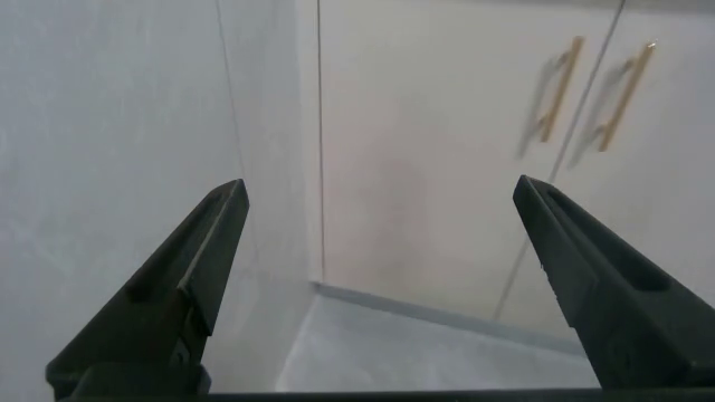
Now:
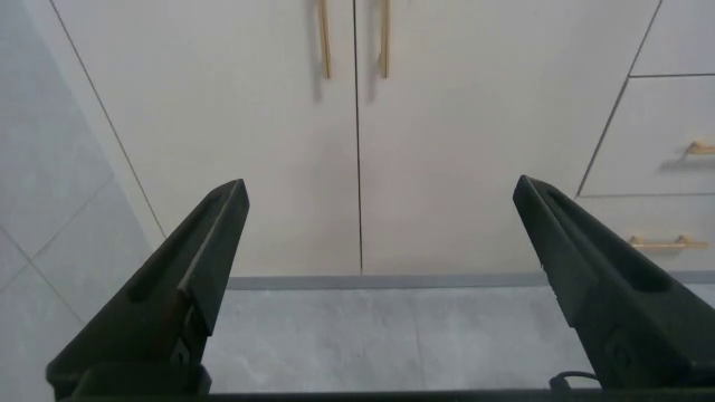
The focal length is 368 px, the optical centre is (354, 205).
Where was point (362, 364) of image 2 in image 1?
out of view
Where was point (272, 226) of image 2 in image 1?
[426, 257]
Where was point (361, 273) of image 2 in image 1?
[494, 320]
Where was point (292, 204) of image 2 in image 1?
[453, 243]
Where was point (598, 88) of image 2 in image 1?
out of view
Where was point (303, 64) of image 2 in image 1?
[520, 123]
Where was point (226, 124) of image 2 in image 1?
[423, 162]
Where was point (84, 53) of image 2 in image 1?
[325, 83]
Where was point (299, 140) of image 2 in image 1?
[487, 188]
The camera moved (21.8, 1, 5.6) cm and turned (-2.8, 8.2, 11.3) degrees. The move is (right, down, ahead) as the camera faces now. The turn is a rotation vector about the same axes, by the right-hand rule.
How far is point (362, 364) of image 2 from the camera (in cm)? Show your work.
Match in image 1: out of view, so can't triangulate
Estimated depth ≈ 77.9 cm
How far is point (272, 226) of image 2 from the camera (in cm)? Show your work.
Match in image 1: (426, 257)
Lens distortion: small
Without the rotation = (426, 257) rotated by (2.8, -8.2, -11.3) degrees = (379, 228)
Shift in x = 379 − 272 = 107 px
Pixels from centre = 379 − 354 = 25 px
Depth = (focal length × move right − pixels from centre × move ahead) / shift = (368 × 21.8 − 25 × 5.6) / 107 = (8022.4 − 140) / 107 = 7882.4 / 107 = 73.7 cm
